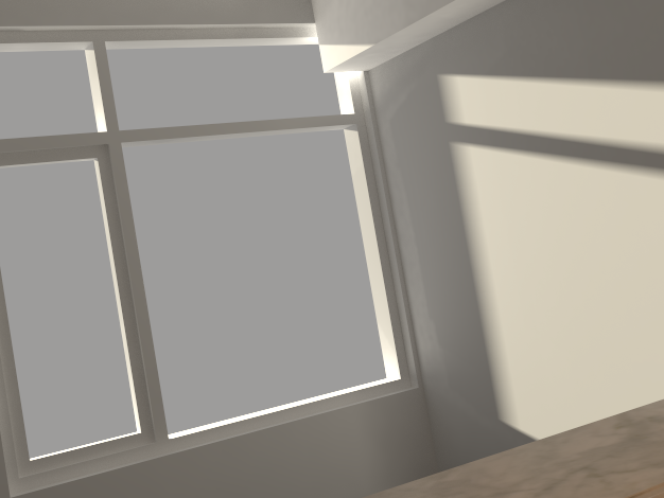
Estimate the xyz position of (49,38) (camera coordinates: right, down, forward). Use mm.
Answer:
(-1421, -1061, 4721)

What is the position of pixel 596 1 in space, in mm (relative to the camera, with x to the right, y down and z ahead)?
(1131, -1058, 3929)

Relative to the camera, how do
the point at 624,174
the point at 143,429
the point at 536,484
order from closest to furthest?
the point at 536,484
the point at 624,174
the point at 143,429

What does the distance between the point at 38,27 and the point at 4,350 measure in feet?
5.21

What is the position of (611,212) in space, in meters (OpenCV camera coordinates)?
(1.22, -0.16, 4.04)

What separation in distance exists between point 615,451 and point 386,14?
3.91 metres

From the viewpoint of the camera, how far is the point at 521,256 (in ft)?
15.1

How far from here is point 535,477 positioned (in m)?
1.10

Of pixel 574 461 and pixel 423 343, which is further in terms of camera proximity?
pixel 423 343

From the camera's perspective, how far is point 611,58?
3.91 metres

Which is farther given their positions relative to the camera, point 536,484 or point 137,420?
point 137,420

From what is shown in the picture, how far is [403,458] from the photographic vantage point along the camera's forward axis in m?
5.42

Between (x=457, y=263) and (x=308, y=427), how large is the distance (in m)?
1.21

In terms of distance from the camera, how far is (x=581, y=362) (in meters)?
4.34

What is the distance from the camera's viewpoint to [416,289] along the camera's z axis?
5.45m

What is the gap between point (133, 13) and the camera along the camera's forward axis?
488 cm

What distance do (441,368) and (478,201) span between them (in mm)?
1065

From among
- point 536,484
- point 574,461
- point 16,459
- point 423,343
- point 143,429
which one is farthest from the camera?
point 423,343

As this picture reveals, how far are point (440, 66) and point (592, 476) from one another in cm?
409

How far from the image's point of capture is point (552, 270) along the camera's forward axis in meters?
4.42

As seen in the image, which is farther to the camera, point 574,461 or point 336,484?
point 336,484

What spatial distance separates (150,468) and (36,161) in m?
1.62

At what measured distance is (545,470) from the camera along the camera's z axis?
1.12 meters
